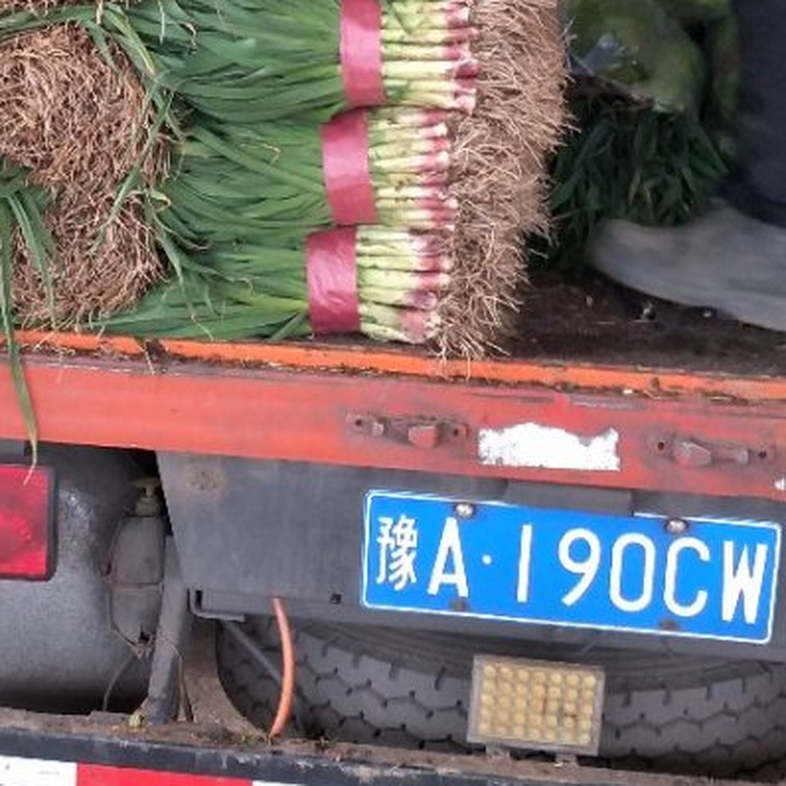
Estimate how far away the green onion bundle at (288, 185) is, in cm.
227.3
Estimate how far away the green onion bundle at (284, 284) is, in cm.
228.9
